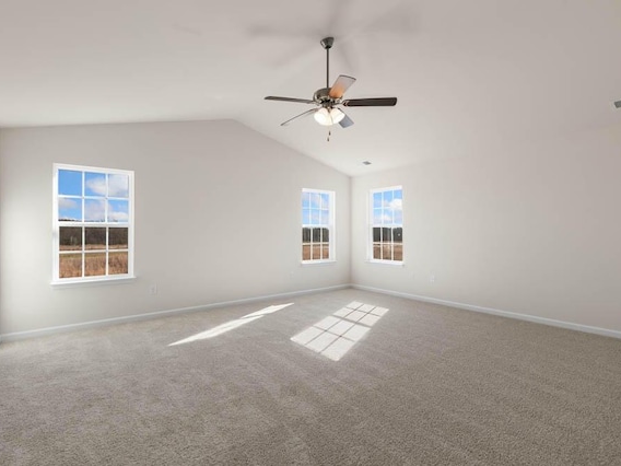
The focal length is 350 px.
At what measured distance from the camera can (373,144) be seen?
5.73 meters

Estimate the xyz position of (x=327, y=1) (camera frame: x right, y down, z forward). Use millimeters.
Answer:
(126, -1747, 2626)

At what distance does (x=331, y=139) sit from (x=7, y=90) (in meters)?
4.16

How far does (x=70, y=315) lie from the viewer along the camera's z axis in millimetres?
4300

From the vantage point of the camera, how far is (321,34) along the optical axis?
3.11m

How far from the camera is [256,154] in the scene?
6050mm

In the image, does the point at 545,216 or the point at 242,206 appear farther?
the point at 242,206

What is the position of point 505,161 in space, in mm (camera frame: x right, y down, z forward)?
(2852, -1049, 5148)

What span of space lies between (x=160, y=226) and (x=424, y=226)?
4.39 m

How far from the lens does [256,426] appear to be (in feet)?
7.33

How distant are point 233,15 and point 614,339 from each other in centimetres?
524

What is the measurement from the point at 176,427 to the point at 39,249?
3.23 meters

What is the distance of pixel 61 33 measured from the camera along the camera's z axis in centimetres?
227

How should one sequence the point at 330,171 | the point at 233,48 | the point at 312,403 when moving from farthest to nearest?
the point at 330,171 → the point at 233,48 → the point at 312,403

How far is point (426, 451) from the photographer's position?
6.57 ft

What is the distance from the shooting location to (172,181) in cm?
510

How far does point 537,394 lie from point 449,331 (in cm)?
168

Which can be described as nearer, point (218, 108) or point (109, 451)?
point (109, 451)

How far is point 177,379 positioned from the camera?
2.94m

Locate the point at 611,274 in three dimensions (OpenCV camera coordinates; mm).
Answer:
(3588, 488, 4223)

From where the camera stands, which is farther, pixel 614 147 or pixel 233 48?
pixel 614 147

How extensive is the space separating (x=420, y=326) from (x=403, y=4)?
3.62 m

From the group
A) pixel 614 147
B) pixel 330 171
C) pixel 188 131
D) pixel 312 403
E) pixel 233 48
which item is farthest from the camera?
pixel 330 171
